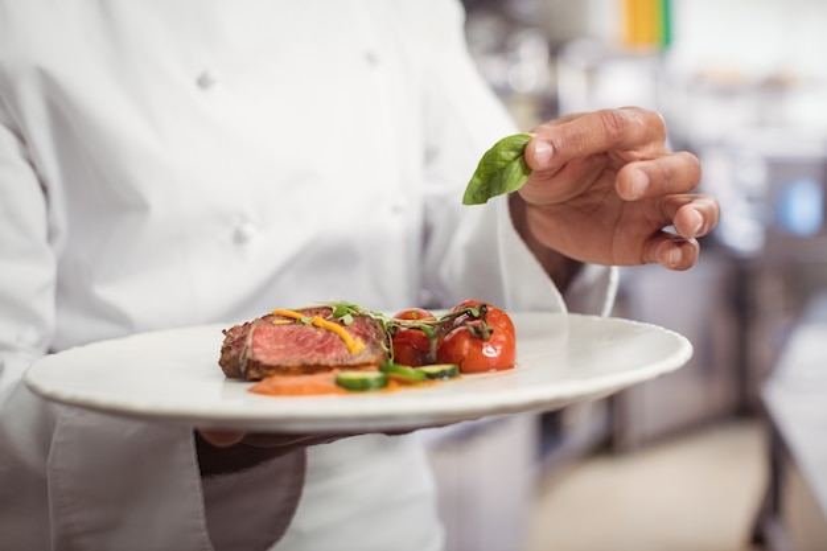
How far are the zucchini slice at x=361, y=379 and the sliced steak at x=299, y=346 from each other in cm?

approximately 7.2 cm

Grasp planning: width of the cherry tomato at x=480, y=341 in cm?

approximately 3.8 cm

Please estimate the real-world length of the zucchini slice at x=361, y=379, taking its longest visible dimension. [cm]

approximately 2.2 cm

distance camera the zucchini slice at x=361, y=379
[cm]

approximately 59.1 cm

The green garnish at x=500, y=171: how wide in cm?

approximately 2.3 cm

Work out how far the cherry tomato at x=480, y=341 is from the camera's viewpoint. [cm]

approximately 65.0 cm

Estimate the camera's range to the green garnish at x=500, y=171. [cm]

approximately 64.7 cm

